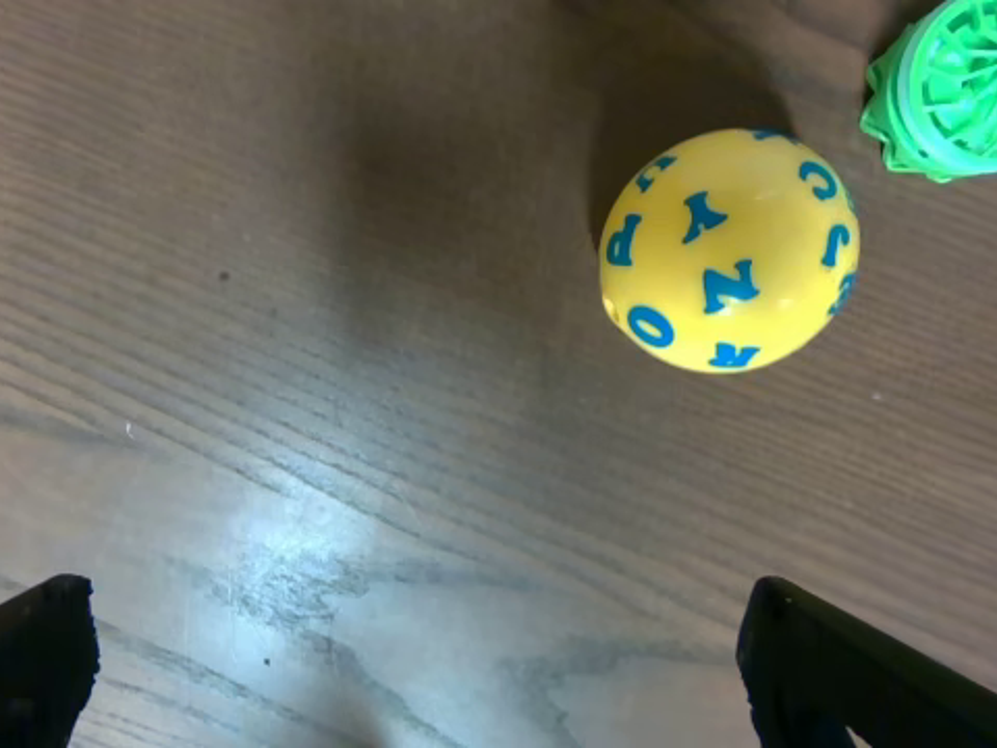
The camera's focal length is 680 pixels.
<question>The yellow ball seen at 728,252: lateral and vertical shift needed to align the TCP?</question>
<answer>78 mm to the right and 28 mm up</answer>
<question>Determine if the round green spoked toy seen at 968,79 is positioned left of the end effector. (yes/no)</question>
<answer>no</answer>
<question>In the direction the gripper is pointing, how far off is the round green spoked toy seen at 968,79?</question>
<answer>140 mm</answer>
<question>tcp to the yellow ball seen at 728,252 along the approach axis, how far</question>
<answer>87 mm</answer>
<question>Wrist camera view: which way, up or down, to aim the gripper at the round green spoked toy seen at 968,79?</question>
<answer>up</answer>
